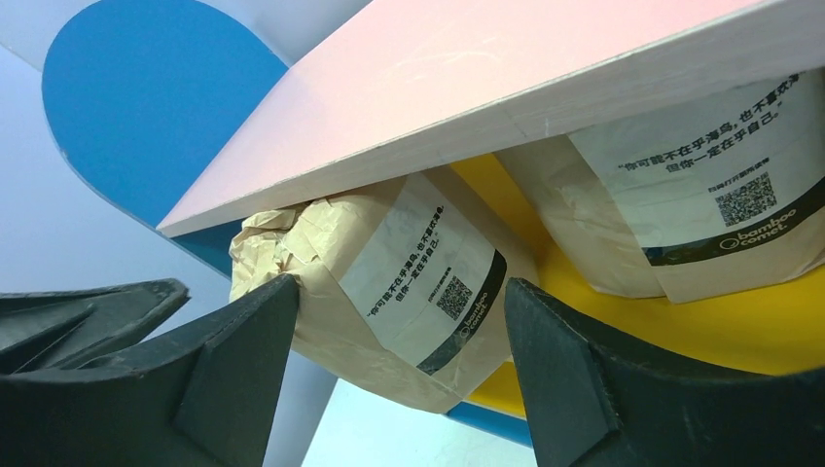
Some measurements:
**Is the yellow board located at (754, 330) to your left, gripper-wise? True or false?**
false

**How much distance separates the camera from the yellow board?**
about 0.143 m

